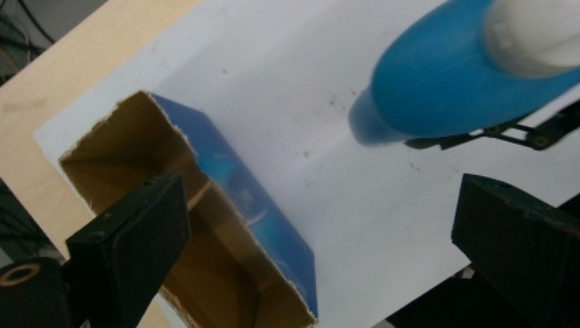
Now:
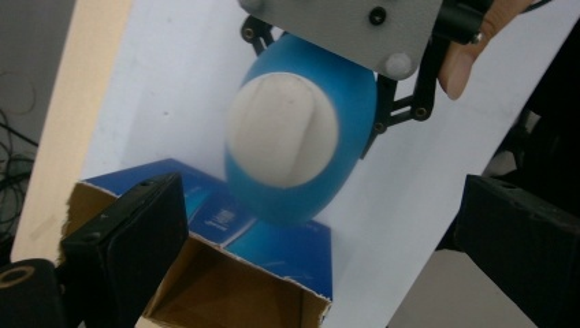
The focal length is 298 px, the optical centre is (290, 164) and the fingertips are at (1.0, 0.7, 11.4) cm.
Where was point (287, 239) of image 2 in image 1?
[288, 246]
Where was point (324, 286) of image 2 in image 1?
[313, 304]
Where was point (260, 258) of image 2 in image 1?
[272, 252]
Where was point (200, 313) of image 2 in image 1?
[179, 278]
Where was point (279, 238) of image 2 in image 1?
[283, 241]
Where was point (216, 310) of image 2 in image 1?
[193, 282]
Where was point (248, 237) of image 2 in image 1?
[263, 226]
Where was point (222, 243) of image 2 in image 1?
[247, 221]
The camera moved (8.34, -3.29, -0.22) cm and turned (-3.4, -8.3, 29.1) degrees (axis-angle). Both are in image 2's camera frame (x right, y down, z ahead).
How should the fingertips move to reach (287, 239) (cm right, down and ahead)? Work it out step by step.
In image 1: (288, 246)
Lens distortion: small
Without the rotation = (288, 246) rotated by (3.4, 8.3, -29.1) degrees = (366, 209)
Shift in x = 366 - 287 = 79 px
Pixels from centre = 366 - 290 = 76 px
Depth = (focal length * move right - pixels from centre * move ahead) / shift = (298 * 8.34 - 76 * (-0.22)) / 79 = (2485.32 - (-16.72)) / 79 = 2502.04 / 79 = 31.7 cm
Right of the camera = (x - centre x) * depth / focal length = (287 - 290) * 31.7 / 298 = -0.3 cm
Down from the camera = (y - centre y) * depth / focal length = (239 - 164) * 31.7 / 298 = 8.0 cm
From the fingertips = (right, down, depth) - fingertips = (-0.3, 8.0, 31.7) - (1.0, 0.7, 11.4) = (-1.3, 7.3, 20.3) cm
Would the fingertips close on that exact spot? no
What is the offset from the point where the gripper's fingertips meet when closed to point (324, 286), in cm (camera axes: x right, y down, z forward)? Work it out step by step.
In image 1: (313, 304)
Lens distortion: small
Without the rotation = (313, 304) rotated by (3.4, 8.3, -29.1) degrees = (417, 249)
Shift in x = 417 - 324 = 93 px
Pixels from centre = 417 - 290 = 127 px
Depth = (focal length * move right - pixels from centre * move ahead) / shift = (298 * 8.34 - 127 * (-0.22)) / 93 = (2485.32 - (-27.94)) / 93 = 2513.26 / 93 = 27.0 cm
Right of the camera = (x - centre x) * depth / focal length = (324 - 290) * 27.0 / 298 = 3.1 cm
Down from the camera = (y - centre y) * depth / focal length = (286 - 164) * 27.0 / 298 = 11.1 cm
From the fingertips = (right, down, depth) - fingertips = (3.1, 11.1, 27.0) - (1.0, 0.7, 11.4) = (2.1, 10.4, 15.6) cm
Would the fingertips close on that exact spot? no
